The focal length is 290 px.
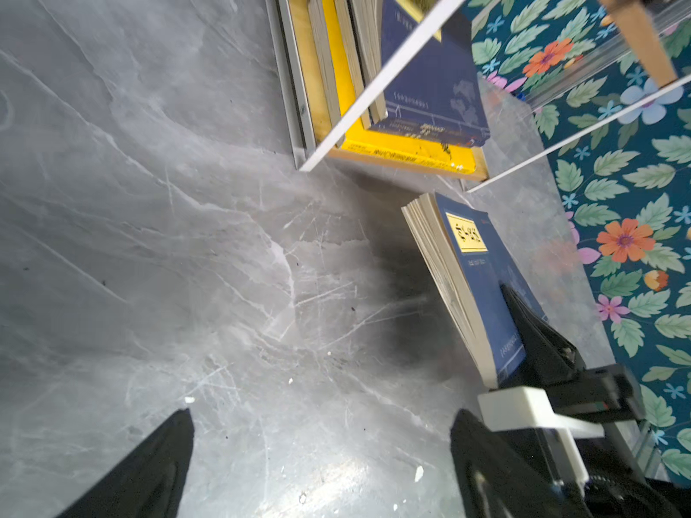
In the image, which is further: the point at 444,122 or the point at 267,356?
the point at 444,122

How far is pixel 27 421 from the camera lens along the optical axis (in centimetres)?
12.9

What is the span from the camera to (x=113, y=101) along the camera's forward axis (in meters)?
0.188

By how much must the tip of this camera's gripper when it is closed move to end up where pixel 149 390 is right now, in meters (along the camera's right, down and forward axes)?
(-0.108, 0.021, 0.068)

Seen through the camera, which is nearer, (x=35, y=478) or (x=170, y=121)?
(x=35, y=478)

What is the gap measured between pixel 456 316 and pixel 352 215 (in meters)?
0.137

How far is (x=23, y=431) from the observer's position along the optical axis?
12.8cm

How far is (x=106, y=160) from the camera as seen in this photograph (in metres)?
0.177

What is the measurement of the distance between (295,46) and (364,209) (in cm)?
15.2

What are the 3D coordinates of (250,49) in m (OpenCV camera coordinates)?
(-0.091, -0.185, 0.270)

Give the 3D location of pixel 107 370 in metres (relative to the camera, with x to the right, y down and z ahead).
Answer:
(-0.134, 0.059, 0.152)

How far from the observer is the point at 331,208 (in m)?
0.282

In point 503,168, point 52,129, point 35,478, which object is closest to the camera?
point 35,478

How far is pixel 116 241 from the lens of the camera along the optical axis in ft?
0.556

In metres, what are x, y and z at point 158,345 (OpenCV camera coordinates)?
(-0.116, 0.050, 0.170)

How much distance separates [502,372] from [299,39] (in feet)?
0.980

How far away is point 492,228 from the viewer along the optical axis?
12.53 inches

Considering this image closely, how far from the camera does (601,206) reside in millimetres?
707

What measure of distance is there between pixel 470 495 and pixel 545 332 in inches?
8.07

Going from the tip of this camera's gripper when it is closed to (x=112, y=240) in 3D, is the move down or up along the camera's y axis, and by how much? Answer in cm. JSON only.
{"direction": "up", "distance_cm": 6.3}

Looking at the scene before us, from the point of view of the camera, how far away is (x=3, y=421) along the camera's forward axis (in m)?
0.124

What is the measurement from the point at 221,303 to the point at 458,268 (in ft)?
0.558

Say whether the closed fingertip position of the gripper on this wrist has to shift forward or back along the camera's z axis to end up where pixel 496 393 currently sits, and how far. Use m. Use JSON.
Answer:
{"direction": "forward", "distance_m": 0.094}

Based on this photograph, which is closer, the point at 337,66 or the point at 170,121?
the point at 170,121

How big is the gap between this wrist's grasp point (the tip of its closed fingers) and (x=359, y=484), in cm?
17.9

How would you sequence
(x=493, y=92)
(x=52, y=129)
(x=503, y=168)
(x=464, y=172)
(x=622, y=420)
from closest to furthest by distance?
(x=52, y=129)
(x=622, y=420)
(x=464, y=172)
(x=503, y=168)
(x=493, y=92)

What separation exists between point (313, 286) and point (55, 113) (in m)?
0.202
